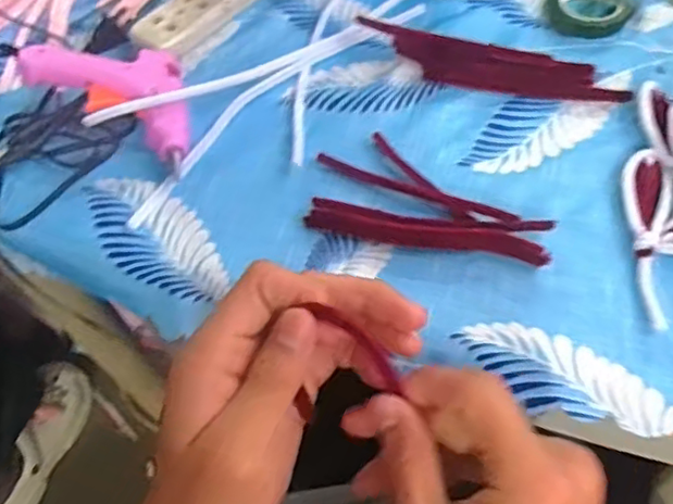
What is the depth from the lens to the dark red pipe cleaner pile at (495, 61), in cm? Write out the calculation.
Edge pixels: (392, 46), (632, 97)
True span parallel to the image plane ≈ 18.2 cm
Span in pixels = √((632 − 392)² + (97 − 46)²) = 245 px
Focal length ≈ 660 px
Distance from the camera = focal length × true span ÷ span in pixels = 660 × 18.2 ÷ 245 = 49.0 cm
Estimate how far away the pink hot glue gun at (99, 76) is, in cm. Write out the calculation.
Edge pixels: (18, 51), (189, 149)
True span parallel to the image plane ≈ 13.3 cm
Span in pixels = √((189 − 18)² + (149 − 51)²) = 197 px
Distance from the camera = focal length × true span ÷ span in pixels = 660 × 13.3 ÷ 197 = 44.6 cm
